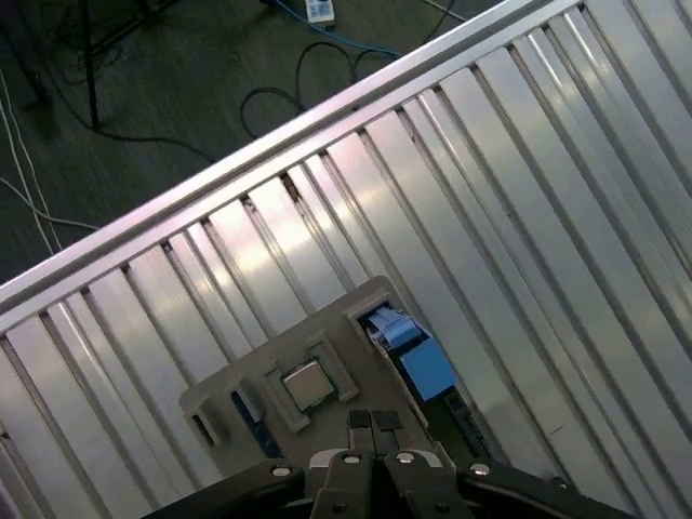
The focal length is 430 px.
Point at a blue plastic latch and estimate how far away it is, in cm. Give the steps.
Pixel: (426, 364)
Edges: (416, 347), (441, 391)
Size in the image = sqrt((441 - 416)^2 + (391 - 347)^2) = 51 px
Physical size: about 2.6 cm
Depth = focal length * physical size / size in the image = 430 * 2.6 / 51 = 21.9 cm
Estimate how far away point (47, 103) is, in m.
1.192
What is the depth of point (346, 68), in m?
1.234
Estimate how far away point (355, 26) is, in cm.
123.9
